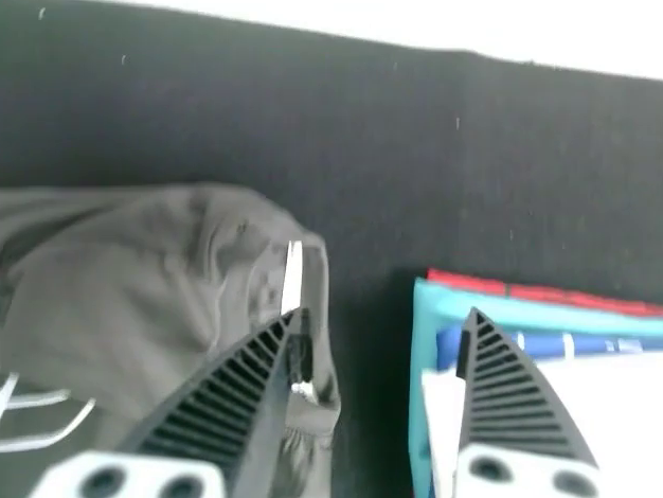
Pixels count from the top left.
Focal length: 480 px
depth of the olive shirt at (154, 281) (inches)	10.0
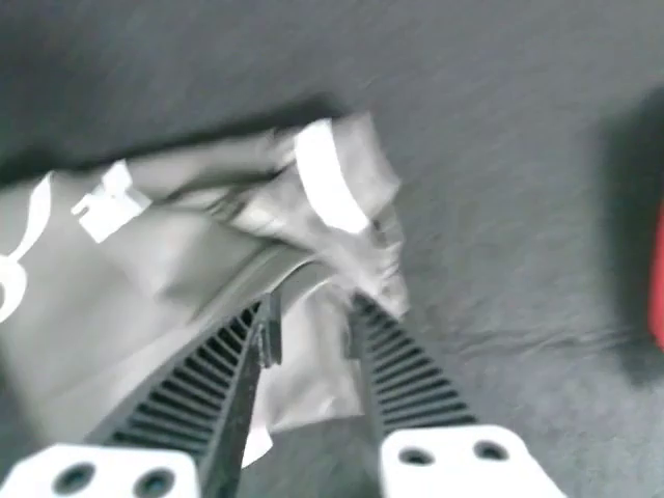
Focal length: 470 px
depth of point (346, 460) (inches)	9.1
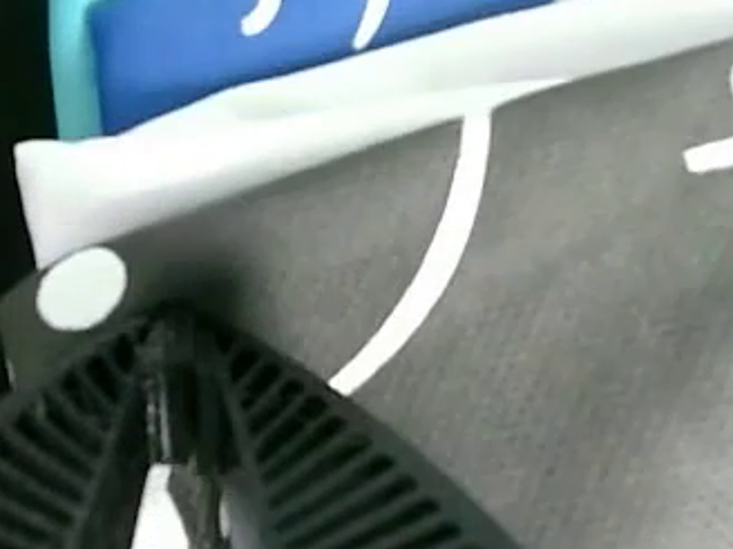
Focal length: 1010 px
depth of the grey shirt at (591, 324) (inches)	5.5
